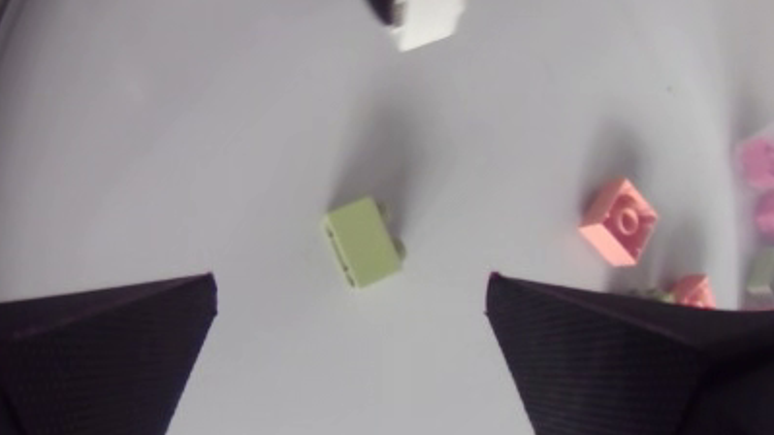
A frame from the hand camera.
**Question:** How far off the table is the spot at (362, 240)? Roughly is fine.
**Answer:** 3 centimeters

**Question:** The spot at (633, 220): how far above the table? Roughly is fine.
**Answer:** 2 centimeters

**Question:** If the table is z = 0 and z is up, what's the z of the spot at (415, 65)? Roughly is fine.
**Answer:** 0 centimeters

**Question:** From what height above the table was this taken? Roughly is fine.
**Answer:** 19 centimeters

